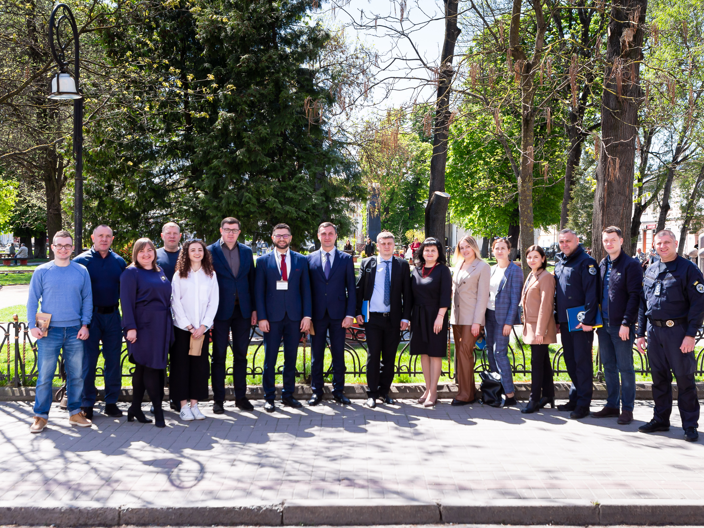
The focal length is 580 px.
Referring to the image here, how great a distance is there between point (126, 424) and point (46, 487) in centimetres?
176

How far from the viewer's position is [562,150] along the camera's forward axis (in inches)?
1073

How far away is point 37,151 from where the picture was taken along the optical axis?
18684mm

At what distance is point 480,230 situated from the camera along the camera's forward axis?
36737 mm

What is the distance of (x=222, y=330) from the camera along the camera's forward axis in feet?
22.6

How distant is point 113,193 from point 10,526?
15625 mm

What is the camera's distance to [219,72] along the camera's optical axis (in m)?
16.9

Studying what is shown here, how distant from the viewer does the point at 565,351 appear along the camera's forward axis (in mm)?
6962

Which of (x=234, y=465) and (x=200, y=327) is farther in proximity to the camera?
(x=200, y=327)

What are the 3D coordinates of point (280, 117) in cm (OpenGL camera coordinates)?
(-208, 426, -1689)

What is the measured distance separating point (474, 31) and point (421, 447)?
37.9 ft

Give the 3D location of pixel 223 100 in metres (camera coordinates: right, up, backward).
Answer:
(-3.68, 4.70, -16.64)

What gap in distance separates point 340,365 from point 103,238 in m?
3.17

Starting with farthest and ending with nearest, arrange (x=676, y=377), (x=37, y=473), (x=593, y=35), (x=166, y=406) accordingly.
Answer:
1. (x=593, y=35)
2. (x=166, y=406)
3. (x=676, y=377)
4. (x=37, y=473)

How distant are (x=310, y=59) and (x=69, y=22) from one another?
658 cm

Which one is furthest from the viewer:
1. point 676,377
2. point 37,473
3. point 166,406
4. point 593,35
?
point 593,35

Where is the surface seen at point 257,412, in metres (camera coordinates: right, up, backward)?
(-1.10, -1.75, -6.80)

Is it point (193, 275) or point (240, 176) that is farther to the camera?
point (240, 176)

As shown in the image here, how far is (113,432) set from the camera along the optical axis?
19.8ft

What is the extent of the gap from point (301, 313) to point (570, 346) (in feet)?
10.7

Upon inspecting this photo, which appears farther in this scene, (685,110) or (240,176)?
(240,176)

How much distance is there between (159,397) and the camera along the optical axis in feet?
20.6

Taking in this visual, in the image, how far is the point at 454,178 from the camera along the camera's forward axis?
3539cm
